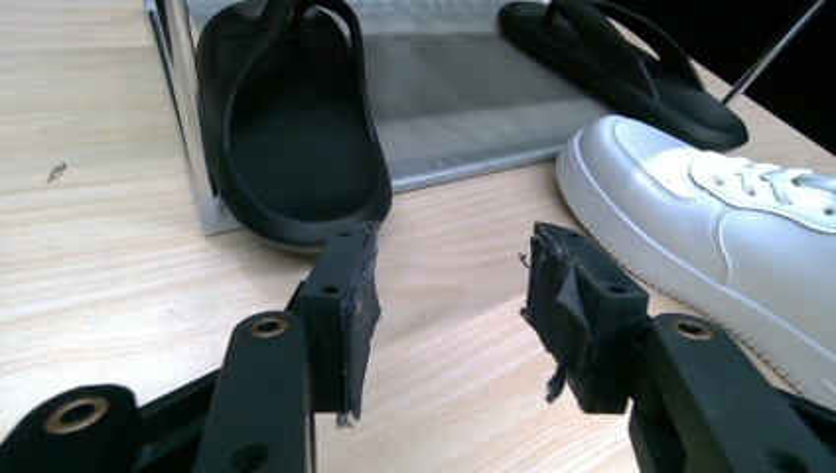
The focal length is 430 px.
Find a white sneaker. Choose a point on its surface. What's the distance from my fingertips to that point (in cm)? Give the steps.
Where the fingertips would meet: pixel (456, 260), depth: about 11.2 cm
White sneaker: pixel (714, 221), depth: about 23.7 cm
Forward = object depth - fingertip depth = 23.7 - 11.2 = 12.5 cm
Right of the fingertips: about 15.7 cm
Down from the fingertips: about -1.4 cm
Distance = sqrt(forward^2 + right^2 + down^2) = sqrt(12.5^2 + 15.7^2 + (-1.4)^2) = 20.1 cm
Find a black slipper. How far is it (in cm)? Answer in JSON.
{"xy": [566, 34], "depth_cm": 44.5}
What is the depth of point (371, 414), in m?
0.188
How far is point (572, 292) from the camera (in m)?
0.086
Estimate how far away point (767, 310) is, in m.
0.225
